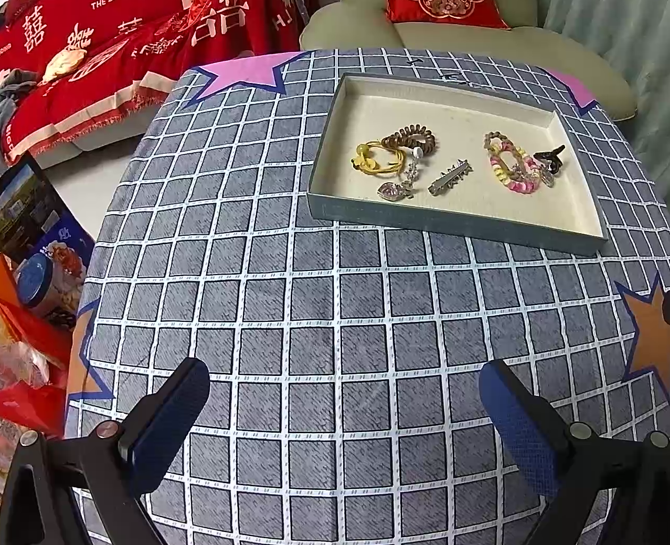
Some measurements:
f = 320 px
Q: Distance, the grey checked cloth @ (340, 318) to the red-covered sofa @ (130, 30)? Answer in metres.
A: 1.606
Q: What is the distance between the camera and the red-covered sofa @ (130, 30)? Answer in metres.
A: 0.926
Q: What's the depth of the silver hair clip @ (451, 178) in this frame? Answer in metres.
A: 0.291
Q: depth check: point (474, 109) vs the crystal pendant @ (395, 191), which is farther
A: point (474, 109)
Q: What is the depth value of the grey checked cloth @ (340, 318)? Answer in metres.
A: 0.246
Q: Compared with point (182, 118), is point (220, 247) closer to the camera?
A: Yes.
